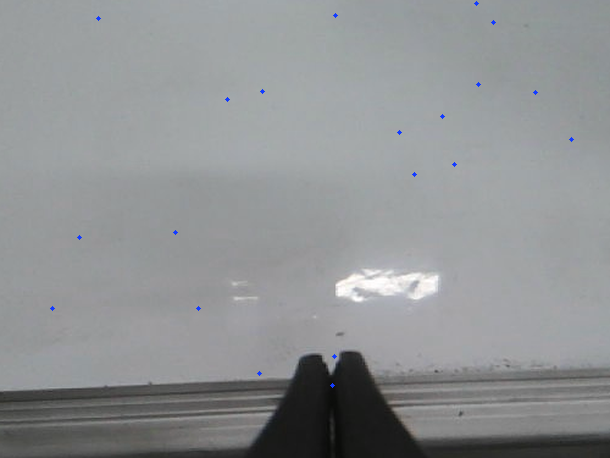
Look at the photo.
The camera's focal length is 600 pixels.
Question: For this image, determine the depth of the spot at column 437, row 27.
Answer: 18.6cm

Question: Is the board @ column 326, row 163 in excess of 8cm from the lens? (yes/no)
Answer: Yes

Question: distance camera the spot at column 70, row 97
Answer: 18.8cm

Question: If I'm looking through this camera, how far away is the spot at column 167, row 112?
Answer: 18.8cm

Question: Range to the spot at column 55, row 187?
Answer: 18.7cm

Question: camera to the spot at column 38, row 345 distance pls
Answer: 17.3cm

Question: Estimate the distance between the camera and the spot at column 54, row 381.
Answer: 16.8cm

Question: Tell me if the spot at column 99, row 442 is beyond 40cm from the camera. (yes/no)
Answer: No

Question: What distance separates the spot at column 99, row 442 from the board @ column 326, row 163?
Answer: 10.0cm

